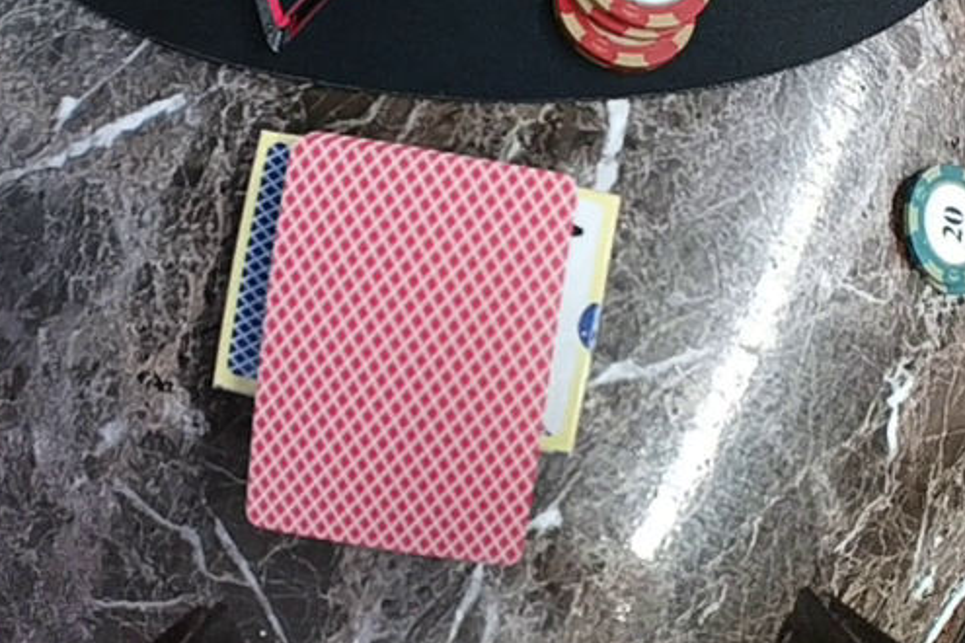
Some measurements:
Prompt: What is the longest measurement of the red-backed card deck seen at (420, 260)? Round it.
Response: I make the red-backed card deck seen at (420, 260) about 9 centimetres.

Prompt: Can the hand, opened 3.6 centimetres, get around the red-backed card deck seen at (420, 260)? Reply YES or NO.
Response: NO.

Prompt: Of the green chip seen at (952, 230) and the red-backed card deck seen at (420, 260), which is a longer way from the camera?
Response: The farther one is the green chip.

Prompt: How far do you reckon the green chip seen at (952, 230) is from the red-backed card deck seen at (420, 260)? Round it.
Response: My estimate is 17 centimetres.

